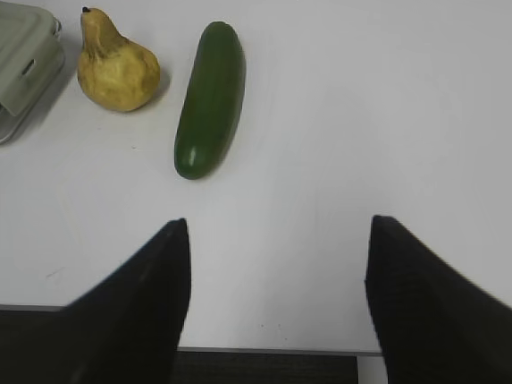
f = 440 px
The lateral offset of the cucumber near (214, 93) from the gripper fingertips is 5 cm to the left.
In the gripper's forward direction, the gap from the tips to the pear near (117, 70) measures 28 cm.
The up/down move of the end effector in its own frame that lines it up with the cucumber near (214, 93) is 4 cm down.
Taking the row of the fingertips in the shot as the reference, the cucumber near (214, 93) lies above it.
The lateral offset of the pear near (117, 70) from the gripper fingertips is 13 cm to the left.
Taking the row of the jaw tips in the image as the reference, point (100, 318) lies below it.
